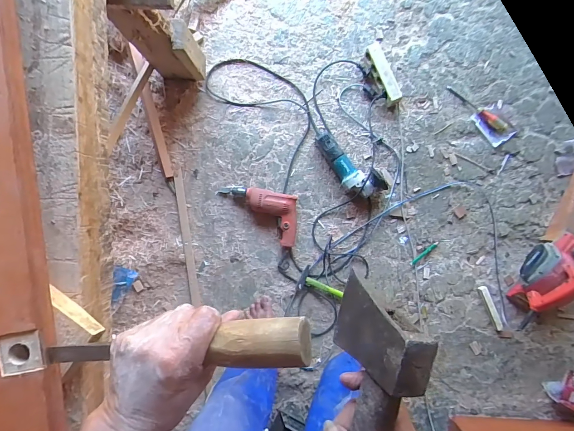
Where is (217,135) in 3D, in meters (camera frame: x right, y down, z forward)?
(-0.231, -0.266, 1.076)

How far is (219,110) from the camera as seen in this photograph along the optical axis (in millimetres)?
1078

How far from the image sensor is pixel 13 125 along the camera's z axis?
33.8cm

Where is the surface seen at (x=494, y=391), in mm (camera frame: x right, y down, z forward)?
(671, 567, 1046)

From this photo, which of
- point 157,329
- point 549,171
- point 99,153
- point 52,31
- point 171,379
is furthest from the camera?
point 549,171

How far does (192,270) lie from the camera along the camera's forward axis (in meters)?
1.06

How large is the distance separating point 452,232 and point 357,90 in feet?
1.83

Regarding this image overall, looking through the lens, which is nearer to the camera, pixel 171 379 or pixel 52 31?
pixel 171 379

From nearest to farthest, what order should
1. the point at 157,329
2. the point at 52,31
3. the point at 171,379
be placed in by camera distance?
the point at 171,379, the point at 157,329, the point at 52,31

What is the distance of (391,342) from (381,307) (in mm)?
32

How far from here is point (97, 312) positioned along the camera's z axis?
421mm

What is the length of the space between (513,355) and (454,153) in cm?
68.4

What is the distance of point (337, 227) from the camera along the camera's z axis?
1.07m

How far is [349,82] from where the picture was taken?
1.08m

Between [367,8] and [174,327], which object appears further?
[367,8]

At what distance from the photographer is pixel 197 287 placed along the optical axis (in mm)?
1060

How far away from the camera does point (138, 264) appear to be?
3.321ft

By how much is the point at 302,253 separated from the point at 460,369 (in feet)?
2.07

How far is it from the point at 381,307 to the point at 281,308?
0.83 metres

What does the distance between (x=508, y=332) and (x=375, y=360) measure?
3.431 feet

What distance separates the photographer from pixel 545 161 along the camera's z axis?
103.6cm

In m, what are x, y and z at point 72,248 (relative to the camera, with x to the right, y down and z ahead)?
(-0.258, 0.040, 0.390)

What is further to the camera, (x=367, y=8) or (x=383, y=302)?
(x=367, y=8)
